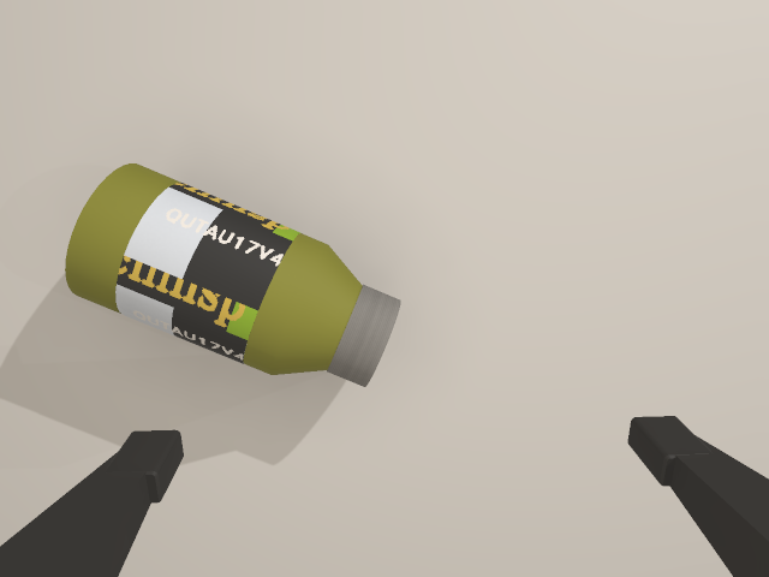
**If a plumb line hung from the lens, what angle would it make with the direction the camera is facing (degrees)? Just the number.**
7

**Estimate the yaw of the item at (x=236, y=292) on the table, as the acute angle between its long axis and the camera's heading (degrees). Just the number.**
63

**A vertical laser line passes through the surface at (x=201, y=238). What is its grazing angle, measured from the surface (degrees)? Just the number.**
59

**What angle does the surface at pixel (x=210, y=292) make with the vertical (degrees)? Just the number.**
87

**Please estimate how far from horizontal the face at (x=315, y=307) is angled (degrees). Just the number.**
32

